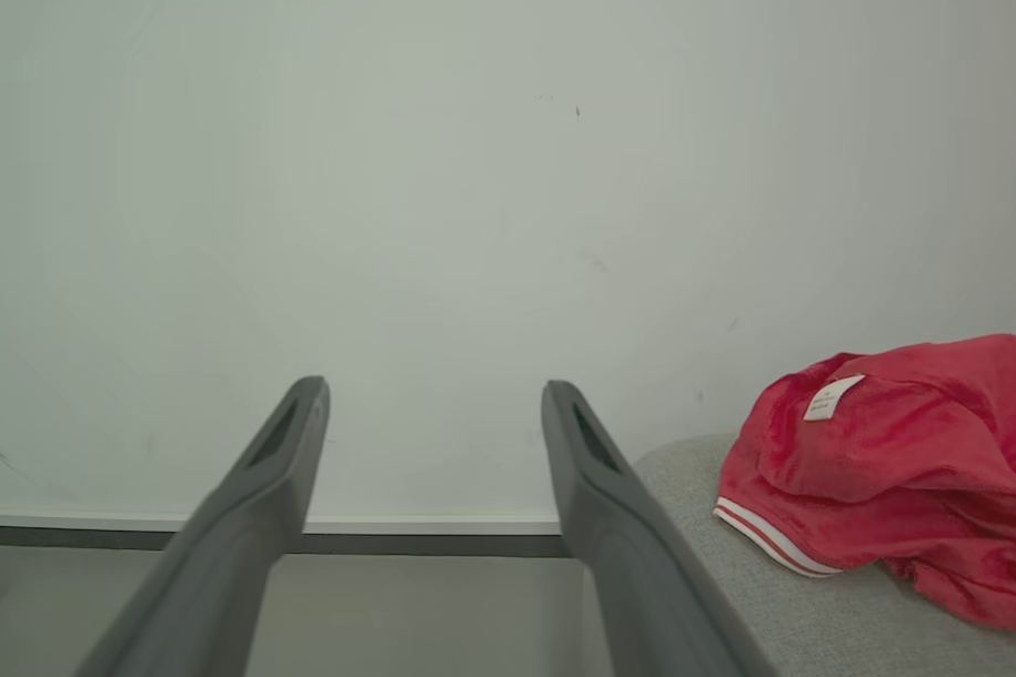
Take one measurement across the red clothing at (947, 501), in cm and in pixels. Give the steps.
Actual span ≈ 13.3 cm
Opposite edges: (931, 598), (975, 339)
Span in pixels = sqrt((975 - 931)^2 + (598 - 339)^2) = 263 px
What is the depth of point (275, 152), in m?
0.610
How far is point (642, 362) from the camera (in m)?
0.662
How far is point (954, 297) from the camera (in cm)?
58.8
